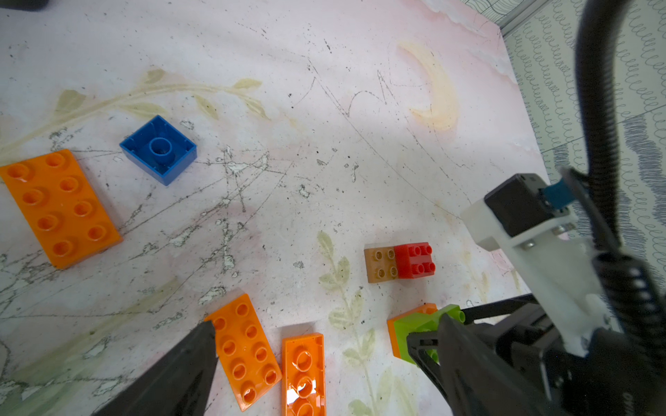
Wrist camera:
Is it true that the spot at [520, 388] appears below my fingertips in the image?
Yes.

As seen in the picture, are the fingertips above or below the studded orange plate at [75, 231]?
Below.

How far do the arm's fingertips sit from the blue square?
Around 16.4cm.

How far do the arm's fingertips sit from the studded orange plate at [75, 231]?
Around 16.0cm.

